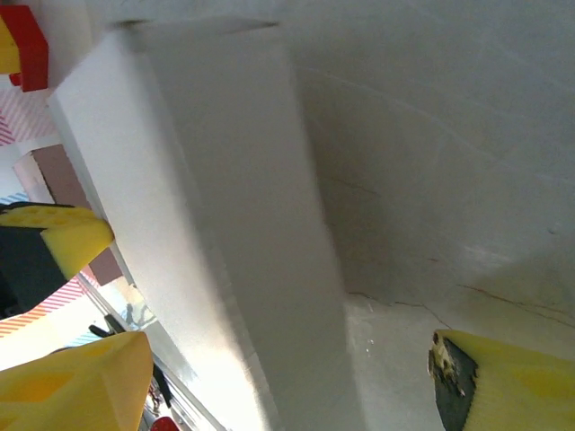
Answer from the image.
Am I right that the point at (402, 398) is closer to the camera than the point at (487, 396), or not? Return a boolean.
false

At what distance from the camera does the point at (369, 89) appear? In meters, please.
0.089

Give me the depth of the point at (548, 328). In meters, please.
0.081

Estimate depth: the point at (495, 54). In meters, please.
0.067

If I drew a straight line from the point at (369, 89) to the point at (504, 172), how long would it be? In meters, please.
0.037

